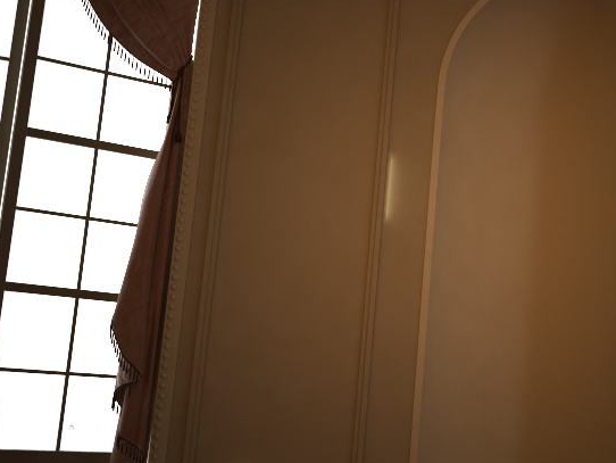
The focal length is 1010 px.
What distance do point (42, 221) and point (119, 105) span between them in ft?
1.92

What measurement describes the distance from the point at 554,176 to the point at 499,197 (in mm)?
267

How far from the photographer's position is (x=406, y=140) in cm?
416

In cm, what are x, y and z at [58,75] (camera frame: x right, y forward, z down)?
(-101, 429, -64)

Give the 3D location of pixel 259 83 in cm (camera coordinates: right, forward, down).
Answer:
(-20, 426, -62)

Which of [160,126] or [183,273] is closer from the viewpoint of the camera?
[183,273]

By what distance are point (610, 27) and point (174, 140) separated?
1.91m

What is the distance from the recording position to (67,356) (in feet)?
13.8

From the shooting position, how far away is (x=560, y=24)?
4.35m

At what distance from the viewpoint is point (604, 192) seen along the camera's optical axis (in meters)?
4.28

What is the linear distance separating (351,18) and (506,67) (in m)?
0.74

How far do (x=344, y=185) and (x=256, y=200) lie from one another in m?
0.37

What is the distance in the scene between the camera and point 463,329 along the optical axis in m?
4.26

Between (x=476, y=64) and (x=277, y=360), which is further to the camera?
(x=476, y=64)

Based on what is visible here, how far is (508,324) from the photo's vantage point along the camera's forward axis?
434cm

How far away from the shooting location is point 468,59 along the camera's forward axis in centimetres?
432

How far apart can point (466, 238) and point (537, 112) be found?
2.26 ft

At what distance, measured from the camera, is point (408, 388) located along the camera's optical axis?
400cm

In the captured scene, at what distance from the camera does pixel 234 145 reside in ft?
13.9

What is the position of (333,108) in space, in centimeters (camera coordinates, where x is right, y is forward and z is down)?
(11, 423, -51)

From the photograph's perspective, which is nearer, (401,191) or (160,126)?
(401,191)
